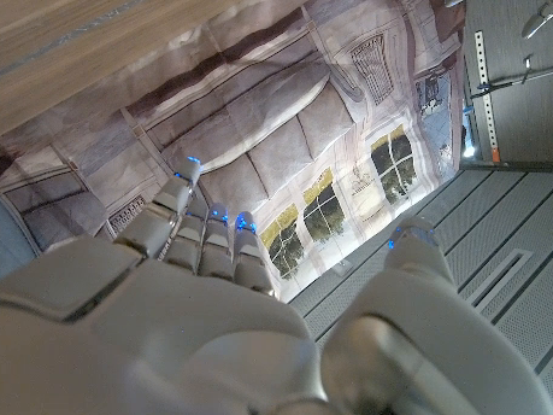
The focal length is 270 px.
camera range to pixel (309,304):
187 cm.
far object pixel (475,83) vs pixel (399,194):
Pixel (475,83).
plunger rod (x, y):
No plunger rod in view.
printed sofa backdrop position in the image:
(254,121)
